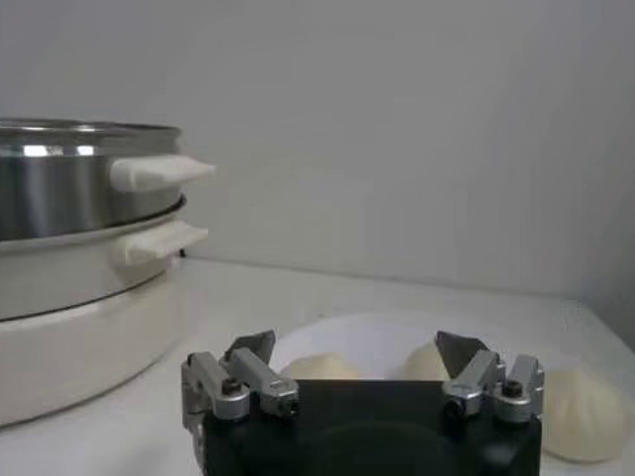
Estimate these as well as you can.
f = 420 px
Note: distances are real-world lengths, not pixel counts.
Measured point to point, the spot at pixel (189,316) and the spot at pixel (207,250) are 20.2 centimeters apart.
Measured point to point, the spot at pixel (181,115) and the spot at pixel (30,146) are 44.3 centimeters apart.
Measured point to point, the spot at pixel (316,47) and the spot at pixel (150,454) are 52.7 centimeters apart.
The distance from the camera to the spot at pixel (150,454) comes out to 29.5 centimeters.
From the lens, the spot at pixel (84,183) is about 28.2 centimeters away.
